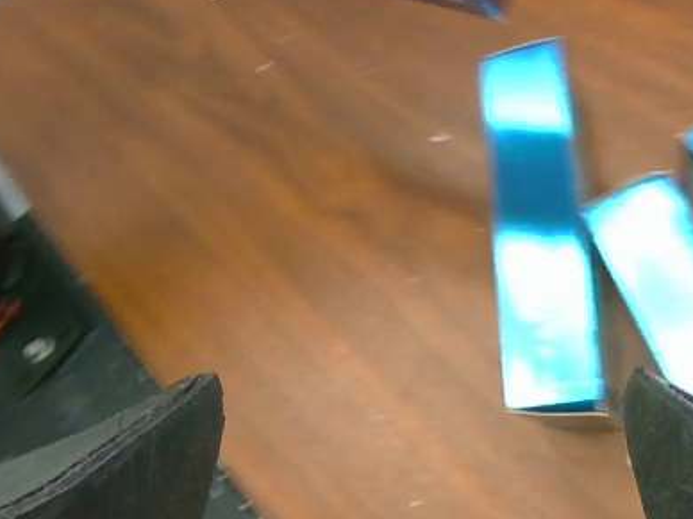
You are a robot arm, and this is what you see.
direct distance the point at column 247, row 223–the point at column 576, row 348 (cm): 24.3
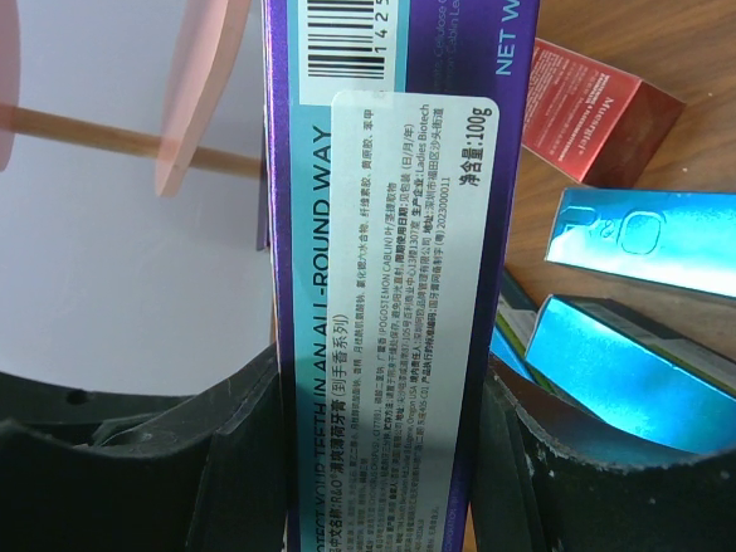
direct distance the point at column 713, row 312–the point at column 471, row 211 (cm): 20.0
